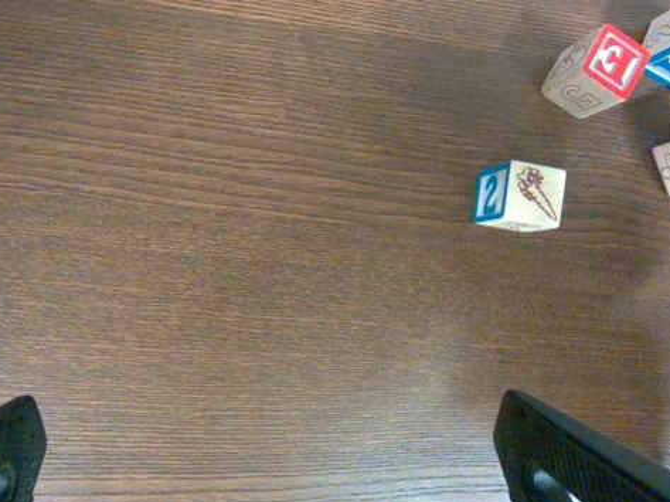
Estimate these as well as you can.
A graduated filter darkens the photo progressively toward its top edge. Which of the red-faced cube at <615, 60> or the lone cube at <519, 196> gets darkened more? the red-faced cube
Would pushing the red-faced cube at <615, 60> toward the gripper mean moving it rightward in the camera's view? no
